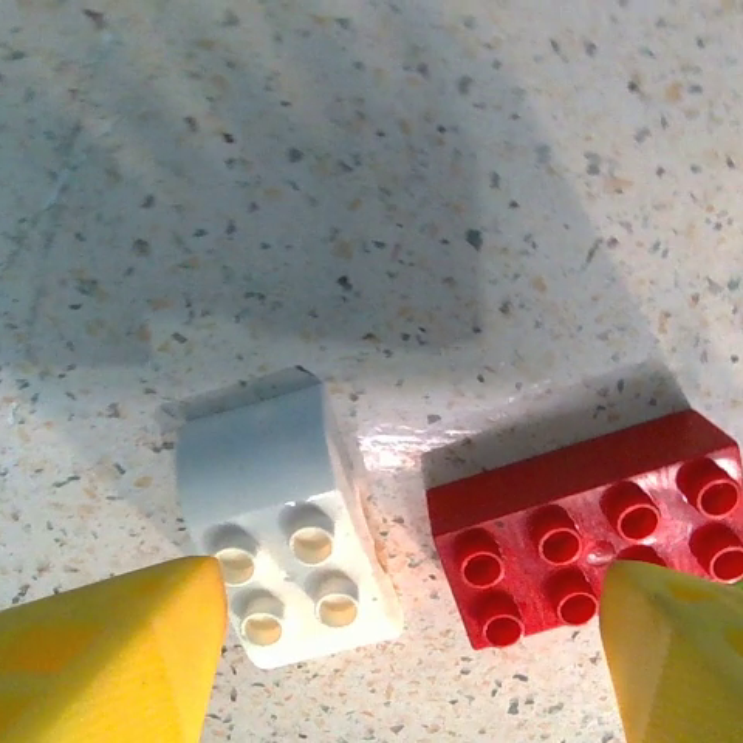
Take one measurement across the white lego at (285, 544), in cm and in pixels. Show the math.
Physical size ≈ 6.1 cm
Endpoints: (237, 392), (321, 656)
Apparent size = √((321 - 237)² + (656 - 392)²) = 277 px
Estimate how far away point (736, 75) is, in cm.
11.4
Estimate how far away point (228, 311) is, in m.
0.12
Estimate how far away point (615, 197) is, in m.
0.12
